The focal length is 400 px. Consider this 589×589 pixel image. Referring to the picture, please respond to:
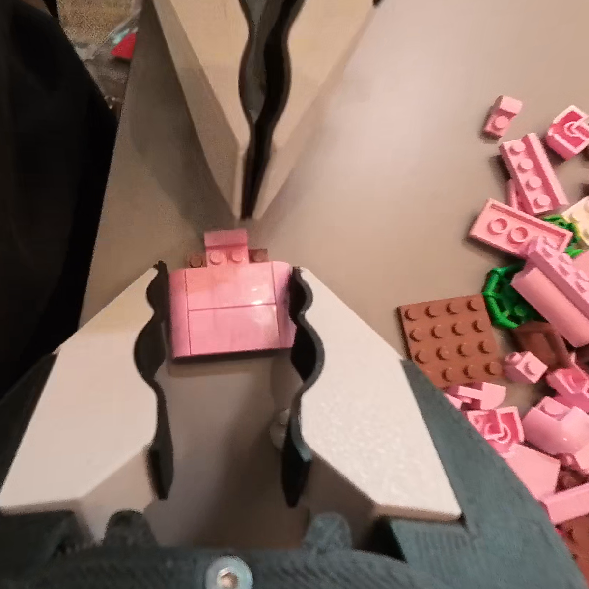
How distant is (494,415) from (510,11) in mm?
183

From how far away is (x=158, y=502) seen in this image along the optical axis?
0.129 metres

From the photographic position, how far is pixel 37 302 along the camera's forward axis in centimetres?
13.0

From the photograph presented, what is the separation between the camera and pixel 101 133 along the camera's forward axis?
0.166 metres

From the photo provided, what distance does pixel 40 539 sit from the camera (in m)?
0.051

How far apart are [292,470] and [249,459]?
0.069 m

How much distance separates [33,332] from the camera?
0.129m

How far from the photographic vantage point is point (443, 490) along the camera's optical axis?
0.068 m

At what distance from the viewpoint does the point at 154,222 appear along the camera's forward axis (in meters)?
0.154

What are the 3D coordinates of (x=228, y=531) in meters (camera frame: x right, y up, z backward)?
(-0.024, -0.082, -0.131)

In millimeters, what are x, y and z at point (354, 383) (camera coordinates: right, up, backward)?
(12, -20, -87)

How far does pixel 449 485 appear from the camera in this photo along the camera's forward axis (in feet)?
0.228

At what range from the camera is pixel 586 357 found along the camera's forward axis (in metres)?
0.154

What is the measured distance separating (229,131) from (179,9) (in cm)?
2.9

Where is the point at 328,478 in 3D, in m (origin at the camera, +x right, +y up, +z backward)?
(0.005, -0.032, -0.069)
